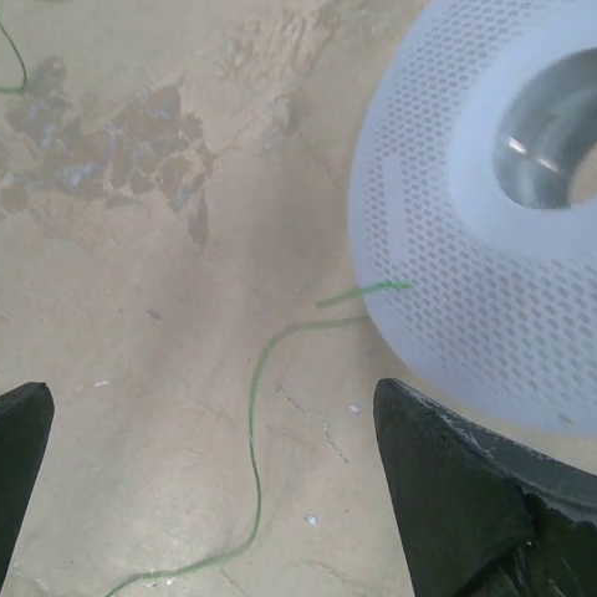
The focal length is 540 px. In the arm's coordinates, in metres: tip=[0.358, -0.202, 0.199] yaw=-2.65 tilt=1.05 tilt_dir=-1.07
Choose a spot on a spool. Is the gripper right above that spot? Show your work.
Spool: pixel (575, 317)
Going straight down, the gripper lands at: (231, 410)
Offset right in the image ≈ 0.108 m
Offset up in the image ≈ 0.023 m
Image right, in the arm's axes = (cos(yaw), sin(yaw)) = (cos(-2.65), sin(-2.65)) = (-0.882, -0.472)
Image up, in the arm's axes = (-sin(yaw), cos(yaw)) = (0.472, -0.882)
Move = offset right × image right + offset up × image up = 0.108 × (-0.882, -0.472) + 0.023 × (0.472, -0.882) = (-0.084, -0.071) m
New position = tip + move = (0.358, -0.202) + (-0.084, -0.071) = (0.274, -0.273) m
Length of the move = √((-0.084)² + (-0.071)²) = 0.110 m
Lined up (within 0.02 m)? 0.110 ≥ 0.02, so no
